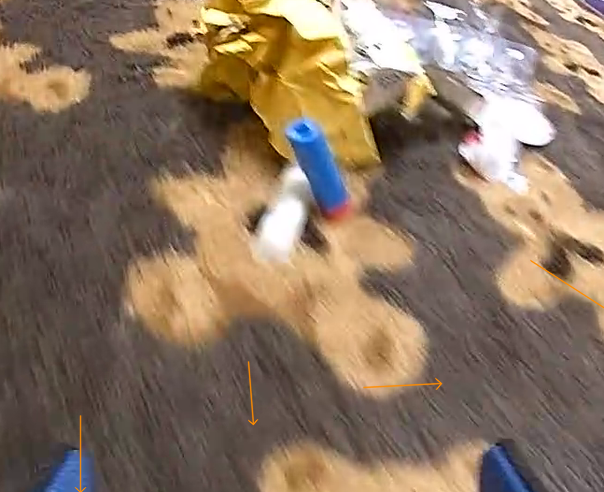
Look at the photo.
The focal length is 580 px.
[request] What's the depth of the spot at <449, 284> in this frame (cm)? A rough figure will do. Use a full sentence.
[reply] The spot at <449, 284> lies at roughly 21 cm from the camera.
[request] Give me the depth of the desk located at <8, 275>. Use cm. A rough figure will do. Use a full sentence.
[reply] The desk located at <8, 275> sits 17 cm from the camera.
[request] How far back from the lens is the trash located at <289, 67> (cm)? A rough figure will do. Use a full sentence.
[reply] Relative to the camera, the trash located at <289, 67> sits at a depth of 21 cm.
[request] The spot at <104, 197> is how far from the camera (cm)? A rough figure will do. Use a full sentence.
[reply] From where the picture was taken, the spot at <104, 197> is about 21 cm away.
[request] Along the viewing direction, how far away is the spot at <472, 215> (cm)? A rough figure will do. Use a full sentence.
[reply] The camera sees the spot at <472, 215> at a depth of 24 cm.
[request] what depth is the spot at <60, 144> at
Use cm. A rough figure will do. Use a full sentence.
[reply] The scene depth at the spot at <60, 144> is 22 cm.
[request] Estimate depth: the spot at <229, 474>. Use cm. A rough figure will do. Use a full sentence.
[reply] From the lens, the spot at <229, 474> is about 14 cm away.
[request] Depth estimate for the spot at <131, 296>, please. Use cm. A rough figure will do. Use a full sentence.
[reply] Seen from the camera, the spot at <131, 296> lies at a depth of 18 cm.
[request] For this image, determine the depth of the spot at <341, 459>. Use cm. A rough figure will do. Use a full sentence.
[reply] The range from the camera to the spot at <341, 459> is 15 cm.
